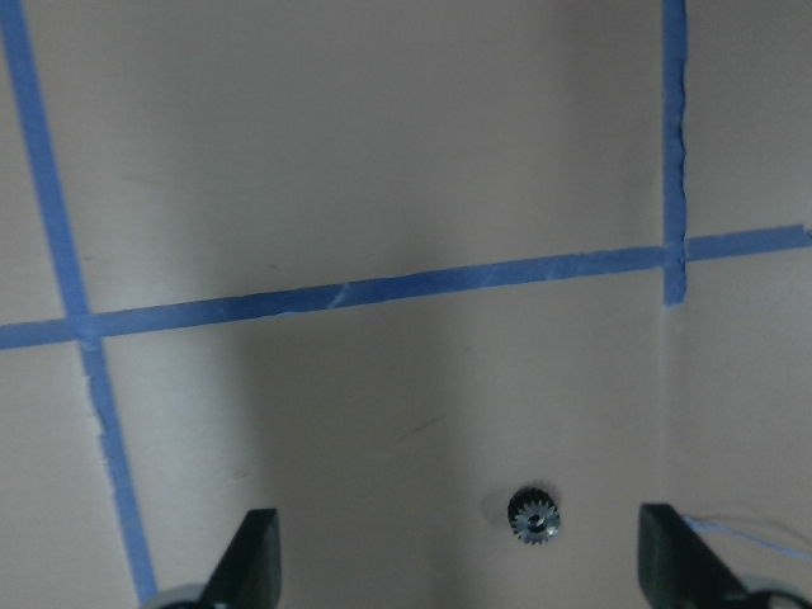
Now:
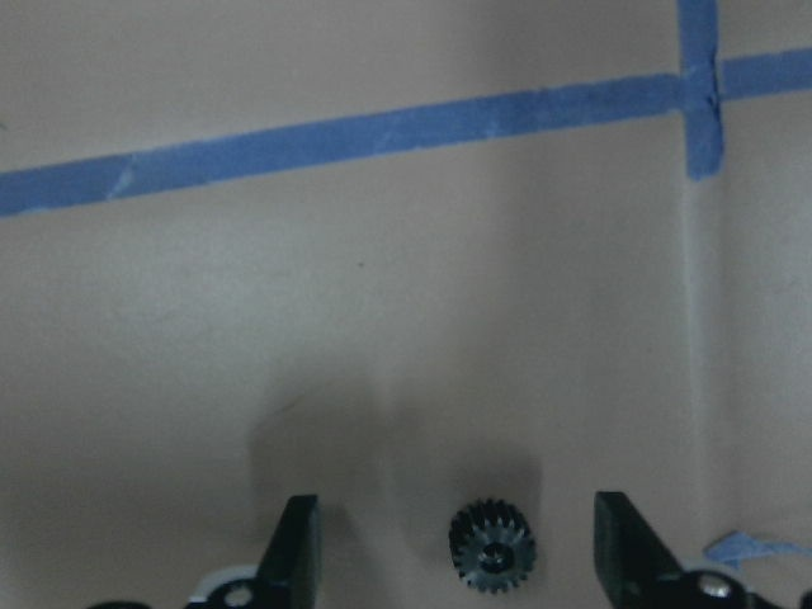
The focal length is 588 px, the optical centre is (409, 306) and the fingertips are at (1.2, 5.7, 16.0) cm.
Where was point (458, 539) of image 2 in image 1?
[514, 511]
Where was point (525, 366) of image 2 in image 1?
[559, 411]
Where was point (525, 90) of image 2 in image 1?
[571, 254]
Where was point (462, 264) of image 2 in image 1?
[527, 350]
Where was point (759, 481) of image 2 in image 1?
[698, 486]
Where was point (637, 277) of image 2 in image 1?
[630, 360]
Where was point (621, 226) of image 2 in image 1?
[622, 331]
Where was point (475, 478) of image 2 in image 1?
[525, 476]
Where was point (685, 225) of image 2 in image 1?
[661, 331]
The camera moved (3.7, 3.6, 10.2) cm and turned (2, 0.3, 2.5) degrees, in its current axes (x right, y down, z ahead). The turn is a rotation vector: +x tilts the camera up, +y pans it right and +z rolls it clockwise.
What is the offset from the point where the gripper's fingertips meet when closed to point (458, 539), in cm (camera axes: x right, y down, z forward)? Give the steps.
In image 1: (514, 511)
Lens distortion: small
Corrected for the turn = (514, 511) rotated by (-2, -0.3, -2.5) degrees = (522, 529)
Shift in x = 522 - 458 = 64 px
Pixels from centre = 522 - 409 = 113 px
Depth = (focal length * move right - pixels from centre * move ahead) / shift = (588 * 3.7 - 113 * 10.2) / 64 = (2175.6 - 1152.6) / 64 = 1023 / 64 = 16.0 cm
Right of the camera = (x - centre x) * depth / focal length = (458 - 409) * 16.0 / 588 = 1.3 cm
Down from the camera = (y - centre y) * depth / focal length = (539 - 306) * 16.0 / 588 = 6.3 cm
From the fingertips = (right, down, depth) - fingertips = (1.3, 6.3, 16.0) - (1.2, 5.7, 16.0) = (0.1, 0.6, 0.0) cm
Between the fingers? yes
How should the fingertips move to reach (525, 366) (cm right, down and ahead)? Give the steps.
In image 1: (559, 411)
Lens distortion: small
Corrected for the turn = (559, 411) rotated by (-2, -0.3, -2.5) degrees = (562, 426)
Shift in y = 426 - 366 = 60 px
Pixels from centre = 426 - 306 = 120 px
Depth = (focal length * move down - pixels from centre * move ahead) / shift = (588 * 3.6 - 120 * 10.2) / 60 = (2116.8 - 1224) / 60 = 892.8 / 60 = 14.9 cm
Right of the camera = (x - centre x) * depth / focal length = (525 - 409) * 14.9 / 588 = 2.9 cm
Down from the camera = (y - centre y) * depth / focal length = (366 - 306) * 14.9 / 588 = 1.5 cm
From the fingertips = (right, down, depth) - fingertips = (2.9, 1.5, 14.9) - (1.2, 5.7, 16.0) = (1.7, -4.2, -1.1) cm
Between the fingers? no
